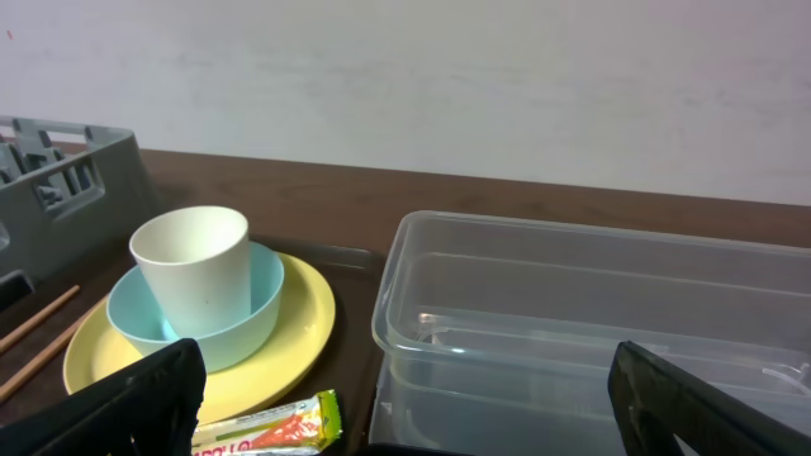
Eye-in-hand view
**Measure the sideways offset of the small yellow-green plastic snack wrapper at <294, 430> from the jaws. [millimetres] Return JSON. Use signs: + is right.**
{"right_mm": -63}

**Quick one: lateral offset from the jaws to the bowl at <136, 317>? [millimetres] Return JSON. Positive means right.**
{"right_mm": -188}

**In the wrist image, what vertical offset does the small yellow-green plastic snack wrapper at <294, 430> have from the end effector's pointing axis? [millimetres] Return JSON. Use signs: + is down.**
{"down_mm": 137}

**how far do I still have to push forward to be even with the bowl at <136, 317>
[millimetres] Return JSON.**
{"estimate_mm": 161}

